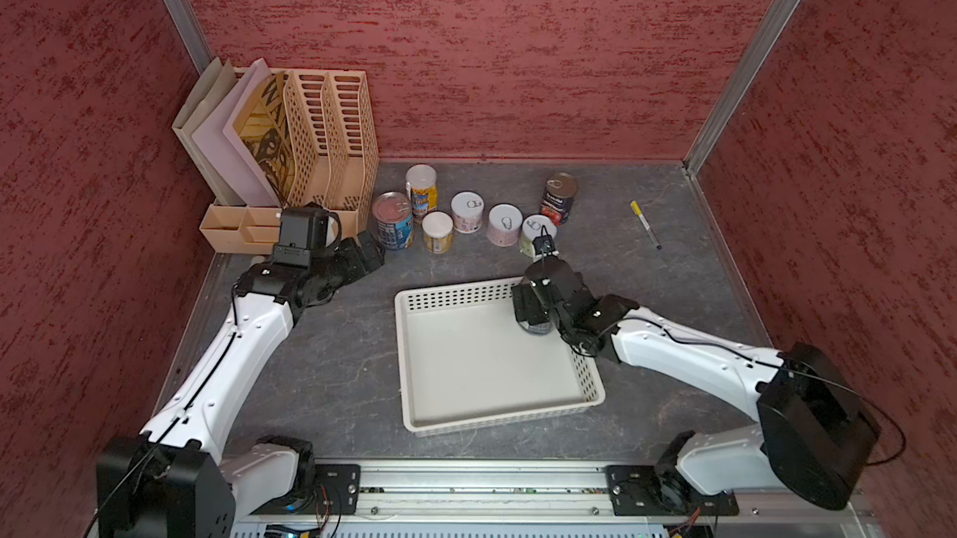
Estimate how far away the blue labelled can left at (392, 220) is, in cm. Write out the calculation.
Opposite edges: (389, 190), (396, 250)
True span: about 13.3 cm
Apparent span = sqrt((396 - 389)^2 + (250 - 190)^2) = 60 px
Focal length: about 460 px
Depth = focal length * true span / apparent span = 460 * 13.3 / 60 = 102.0 cm
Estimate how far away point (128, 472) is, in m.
0.385
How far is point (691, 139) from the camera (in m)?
1.222
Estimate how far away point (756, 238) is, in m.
1.028
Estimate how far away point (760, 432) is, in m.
0.528
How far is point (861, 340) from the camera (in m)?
0.761
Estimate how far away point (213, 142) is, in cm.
90.4
